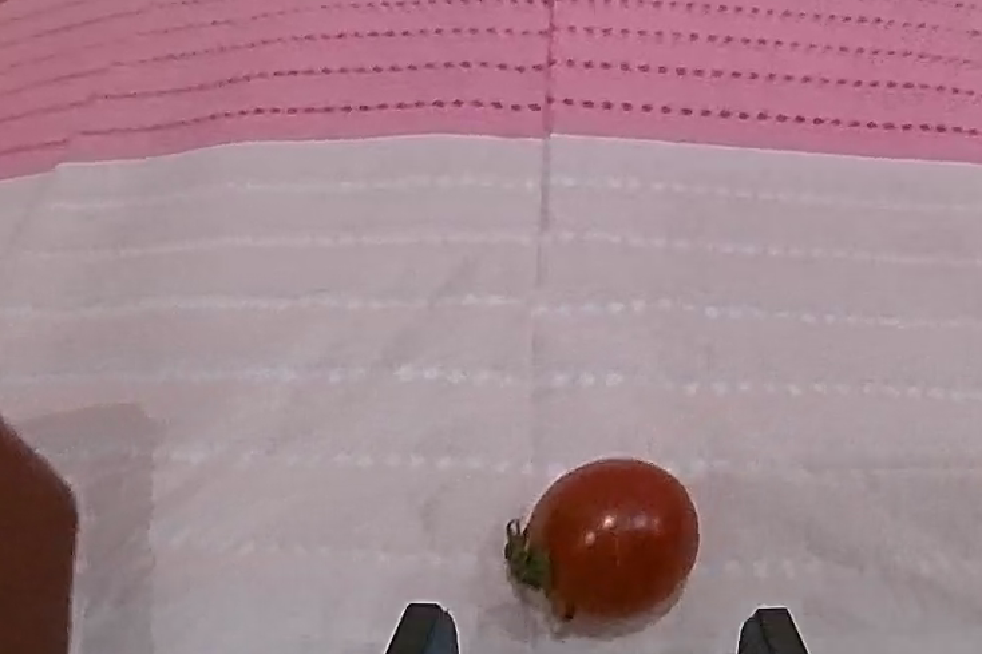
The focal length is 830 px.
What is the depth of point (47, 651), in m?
0.12
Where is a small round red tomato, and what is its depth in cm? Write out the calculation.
Location: (617, 538)
Edge pixels: (547, 608), (677, 479)
Size in pixels = sqrt((677 - 547)^2 + (608 - 479)^2) = 183 px
Physical size: about 3.1 cm
Distance = focal length * physical size / size in pixels = 830 * 3.1 / 183 = 14.1 cm
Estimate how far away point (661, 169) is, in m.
0.20
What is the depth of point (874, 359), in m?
0.17
